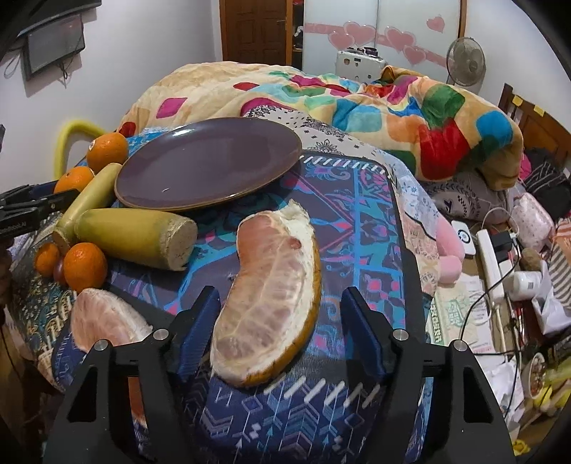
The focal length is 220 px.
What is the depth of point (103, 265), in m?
0.12
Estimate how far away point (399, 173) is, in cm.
39.2
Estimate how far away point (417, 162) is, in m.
0.39
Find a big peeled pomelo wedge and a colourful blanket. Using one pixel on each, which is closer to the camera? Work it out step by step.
Big peeled pomelo wedge: at (271, 300), depth ≈ 9.7 cm
Colourful blanket: at (357, 104), depth ≈ 47.0 cm
Compare the depths: 9.7 < 47.0
Answer: big peeled pomelo wedge
